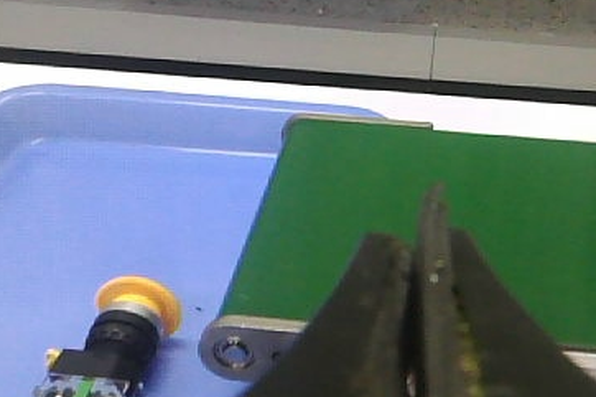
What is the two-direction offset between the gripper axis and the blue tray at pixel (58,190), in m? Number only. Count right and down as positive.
(-0.198, 0.140)
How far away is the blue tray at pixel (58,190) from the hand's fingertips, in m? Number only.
0.406
